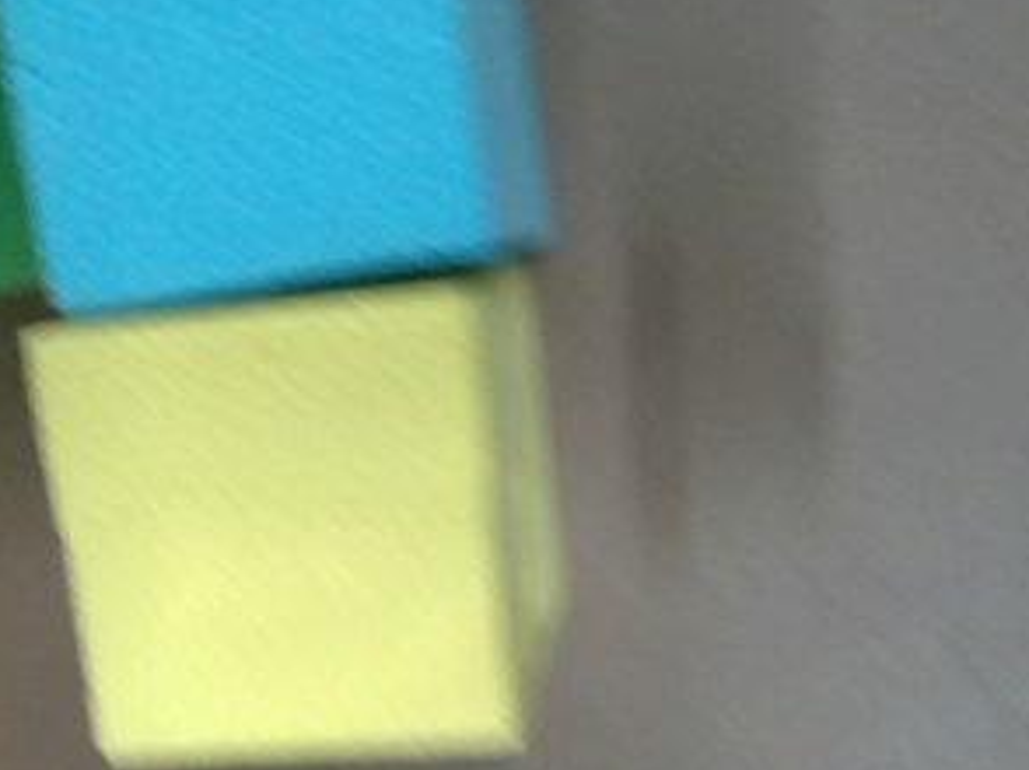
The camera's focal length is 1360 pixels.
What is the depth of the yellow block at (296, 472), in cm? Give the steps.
Physical size ≈ 6.0 cm
Endpoints: (276, 303), (331, 758)
Size in the image = √((331 - 276)² + (758 - 303)²) = 458 px
Distance from the camera = focal length · physical size / size in the image = 1360 · 6.0 / 458 = 17.8 cm
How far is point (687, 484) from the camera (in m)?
0.231
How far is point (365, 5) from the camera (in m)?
0.164
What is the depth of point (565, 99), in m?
0.223
